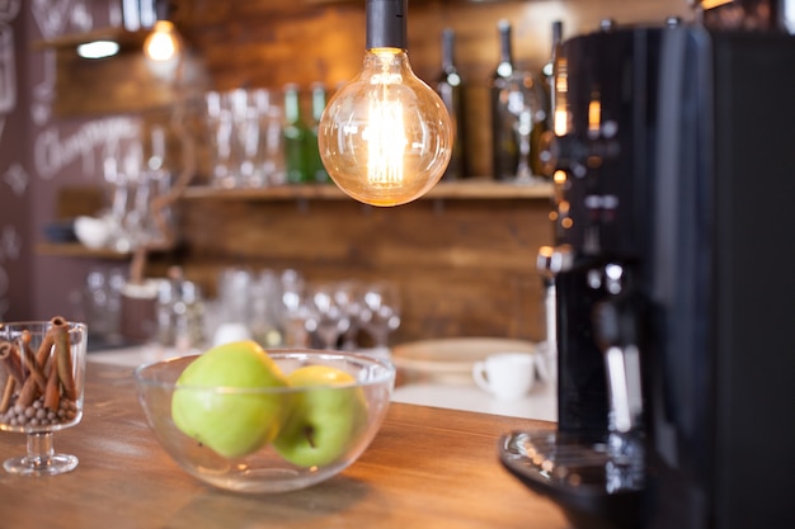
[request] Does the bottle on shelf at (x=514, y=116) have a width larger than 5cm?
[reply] Yes.
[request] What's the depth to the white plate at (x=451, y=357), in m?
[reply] 2.576m.
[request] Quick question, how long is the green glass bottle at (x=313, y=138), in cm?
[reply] 18.2cm.
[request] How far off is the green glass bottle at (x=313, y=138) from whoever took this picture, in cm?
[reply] 288.1cm.
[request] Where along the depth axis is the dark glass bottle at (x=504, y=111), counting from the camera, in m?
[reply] 2.559m.
